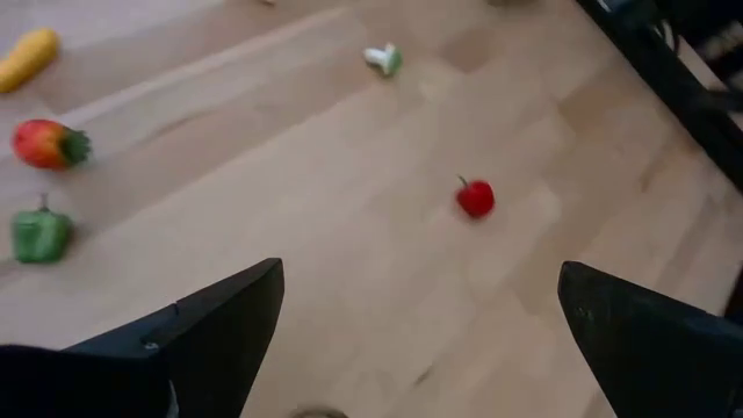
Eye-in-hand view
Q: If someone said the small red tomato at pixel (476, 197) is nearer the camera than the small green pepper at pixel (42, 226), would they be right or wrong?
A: wrong
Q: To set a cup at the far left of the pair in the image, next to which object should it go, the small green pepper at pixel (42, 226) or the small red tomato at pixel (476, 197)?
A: the small green pepper
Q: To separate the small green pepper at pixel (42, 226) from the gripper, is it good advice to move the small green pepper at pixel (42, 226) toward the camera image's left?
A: yes
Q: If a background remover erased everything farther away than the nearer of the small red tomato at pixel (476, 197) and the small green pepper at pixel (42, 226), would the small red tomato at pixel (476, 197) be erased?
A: yes
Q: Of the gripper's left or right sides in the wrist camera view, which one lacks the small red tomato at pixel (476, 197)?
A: left
